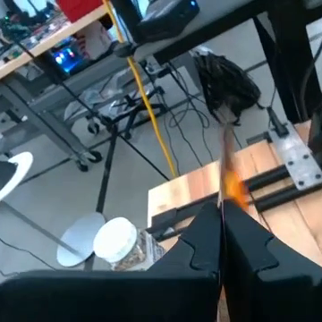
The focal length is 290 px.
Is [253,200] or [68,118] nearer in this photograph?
[253,200]

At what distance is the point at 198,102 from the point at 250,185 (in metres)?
1.944

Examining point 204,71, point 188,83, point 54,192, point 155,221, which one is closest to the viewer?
point 155,221

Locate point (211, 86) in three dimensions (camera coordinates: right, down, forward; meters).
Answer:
(0.358, -0.524, 2.013)

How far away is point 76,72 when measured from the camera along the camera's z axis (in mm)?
2253

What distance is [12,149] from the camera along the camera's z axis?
11.666 feet

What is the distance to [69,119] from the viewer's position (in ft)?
8.211

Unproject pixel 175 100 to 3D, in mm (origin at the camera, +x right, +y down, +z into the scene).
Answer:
(131, -543, 2621)

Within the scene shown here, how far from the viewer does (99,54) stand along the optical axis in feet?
7.497

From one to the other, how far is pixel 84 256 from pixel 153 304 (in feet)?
6.602

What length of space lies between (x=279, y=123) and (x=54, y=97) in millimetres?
1996

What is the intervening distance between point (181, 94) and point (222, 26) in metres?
1.978

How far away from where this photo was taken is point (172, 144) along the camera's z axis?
7.153 ft

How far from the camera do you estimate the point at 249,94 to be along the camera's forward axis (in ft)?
6.495

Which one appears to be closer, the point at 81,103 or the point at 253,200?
the point at 253,200

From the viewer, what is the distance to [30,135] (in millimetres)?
3254

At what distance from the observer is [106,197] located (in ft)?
7.262

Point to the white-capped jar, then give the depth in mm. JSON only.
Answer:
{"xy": [120, 243], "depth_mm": 287}
